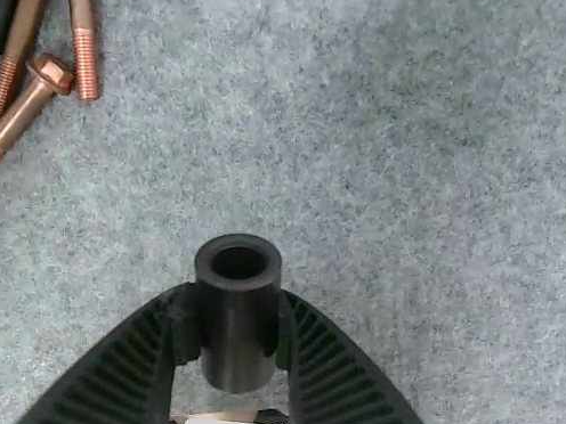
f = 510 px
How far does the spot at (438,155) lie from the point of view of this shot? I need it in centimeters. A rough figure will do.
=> Roughly 24 centimeters
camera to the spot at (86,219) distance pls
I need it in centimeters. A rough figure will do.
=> Roughly 24 centimeters
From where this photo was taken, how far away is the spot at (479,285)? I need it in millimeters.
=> Roughly 251 millimeters
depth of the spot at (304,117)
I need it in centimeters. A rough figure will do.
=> Roughly 24 centimeters
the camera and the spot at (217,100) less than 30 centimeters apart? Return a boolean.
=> True
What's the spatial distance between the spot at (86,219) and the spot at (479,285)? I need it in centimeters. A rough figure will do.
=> Roughly 19 centimeters
